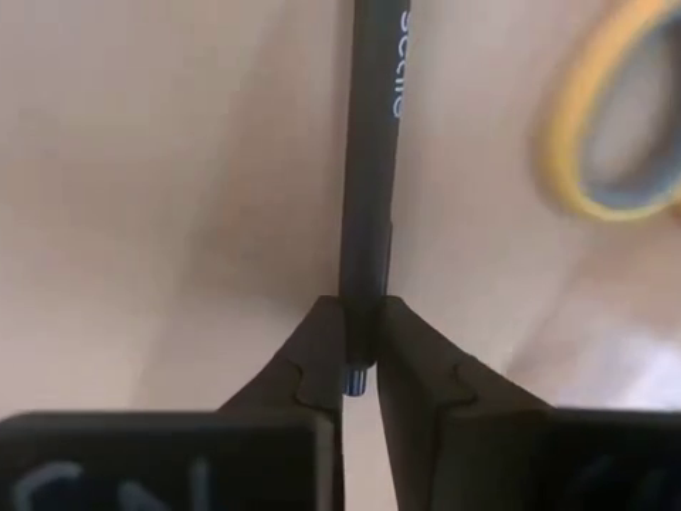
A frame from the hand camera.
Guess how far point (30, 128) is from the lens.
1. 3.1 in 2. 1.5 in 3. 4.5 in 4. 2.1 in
1. 3.1 in
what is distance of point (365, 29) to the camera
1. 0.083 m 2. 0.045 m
1. 0.083 m
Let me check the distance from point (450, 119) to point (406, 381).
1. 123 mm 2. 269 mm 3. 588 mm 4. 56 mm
4. 56 mm
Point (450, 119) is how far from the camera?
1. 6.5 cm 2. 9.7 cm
2. 9.7 cm
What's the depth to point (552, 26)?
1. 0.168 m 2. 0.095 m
2. 0.095 m
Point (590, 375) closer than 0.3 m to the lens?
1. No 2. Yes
2. Yes
